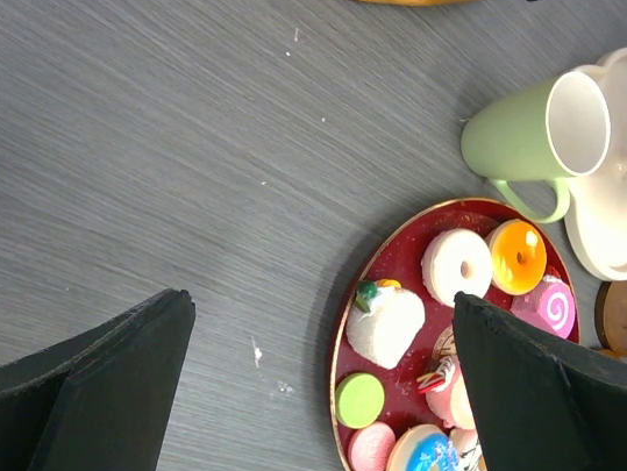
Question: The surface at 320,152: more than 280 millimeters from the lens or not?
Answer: yes

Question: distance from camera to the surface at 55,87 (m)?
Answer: 0.281 meters.

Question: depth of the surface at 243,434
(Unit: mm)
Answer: 331 millimeters from the camera.

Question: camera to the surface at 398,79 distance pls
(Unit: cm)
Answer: 39.5 centimeters from the camera.

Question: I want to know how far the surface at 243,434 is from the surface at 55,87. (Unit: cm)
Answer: 26.2 centimeters or so.

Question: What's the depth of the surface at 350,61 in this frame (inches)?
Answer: 14.7 inches.

